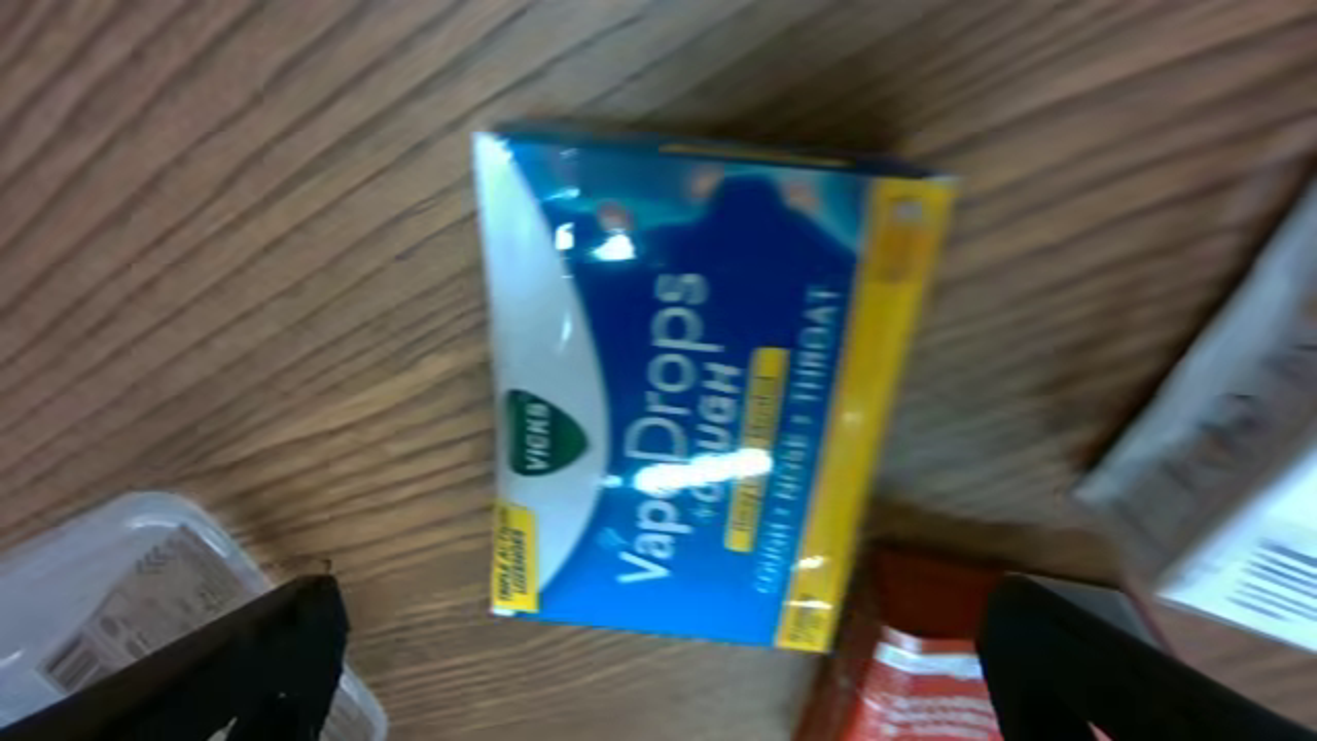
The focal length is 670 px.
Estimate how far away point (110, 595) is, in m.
0.139
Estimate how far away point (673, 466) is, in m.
0.135
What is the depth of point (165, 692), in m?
0.064
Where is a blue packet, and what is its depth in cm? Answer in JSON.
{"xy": [710, 266], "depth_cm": 11.8}
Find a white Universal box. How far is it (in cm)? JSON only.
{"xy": [1200, 490], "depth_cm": 12.9}
